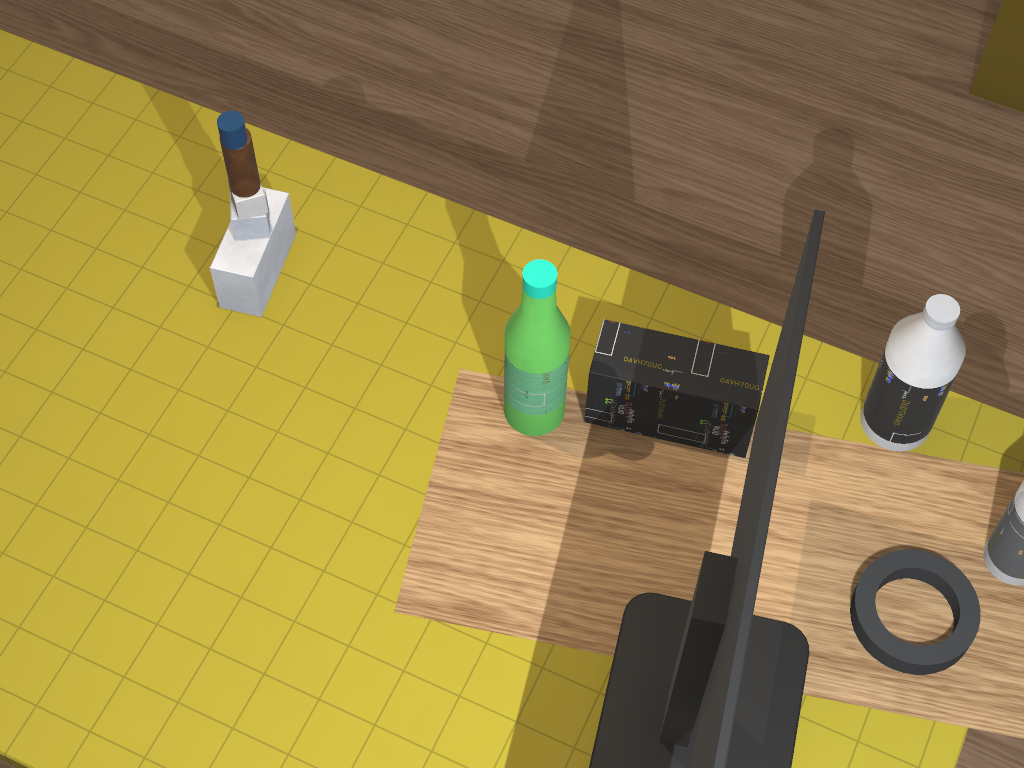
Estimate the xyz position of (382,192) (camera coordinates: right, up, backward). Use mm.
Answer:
(-138, 205, -1734)

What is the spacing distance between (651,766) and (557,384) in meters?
0.356

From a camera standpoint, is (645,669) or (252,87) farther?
(252,87)

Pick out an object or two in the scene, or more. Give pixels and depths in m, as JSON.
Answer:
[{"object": "cylinder", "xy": [242, 169], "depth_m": 1.521}, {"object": "box", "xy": [675, 388], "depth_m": 1.500}]

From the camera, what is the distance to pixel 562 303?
5.451 ft

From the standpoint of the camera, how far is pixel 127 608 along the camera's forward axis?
4.861 ft

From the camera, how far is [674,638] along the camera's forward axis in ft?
4.792

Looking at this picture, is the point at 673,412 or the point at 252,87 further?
the point at 252,87

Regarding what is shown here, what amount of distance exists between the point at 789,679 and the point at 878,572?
0.132 meters

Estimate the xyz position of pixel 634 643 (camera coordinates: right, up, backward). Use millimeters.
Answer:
(110, -233, -1458)

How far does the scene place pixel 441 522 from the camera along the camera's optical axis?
1530 mm

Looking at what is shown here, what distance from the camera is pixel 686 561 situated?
1511mm

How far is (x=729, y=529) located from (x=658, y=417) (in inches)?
4.92

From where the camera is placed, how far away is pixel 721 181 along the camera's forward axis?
8.787 ft

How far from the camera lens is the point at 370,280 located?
1674 millimetres

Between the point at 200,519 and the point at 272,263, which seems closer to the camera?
the point at 200,519

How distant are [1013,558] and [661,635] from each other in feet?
1.067

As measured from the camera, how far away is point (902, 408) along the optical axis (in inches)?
59.45
